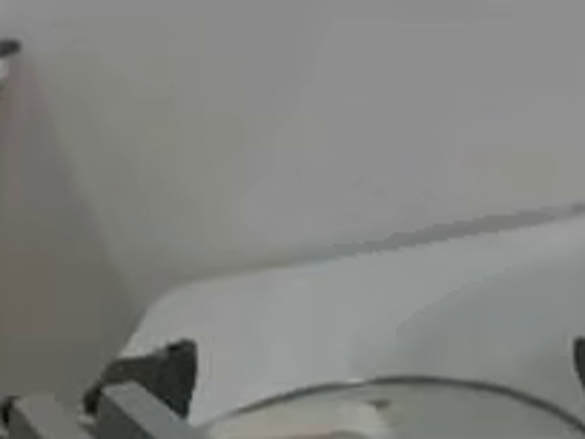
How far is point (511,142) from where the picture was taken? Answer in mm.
Around 716mm
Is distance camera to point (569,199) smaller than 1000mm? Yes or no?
Yes
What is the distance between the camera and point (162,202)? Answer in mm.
Around 778mm
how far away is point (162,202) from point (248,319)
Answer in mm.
Around 151mm
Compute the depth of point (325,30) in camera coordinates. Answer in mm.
Around 709mm
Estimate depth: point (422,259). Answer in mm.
Around 707mm
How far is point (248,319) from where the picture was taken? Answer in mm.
Around 677mm
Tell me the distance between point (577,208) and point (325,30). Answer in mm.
Around 239mm
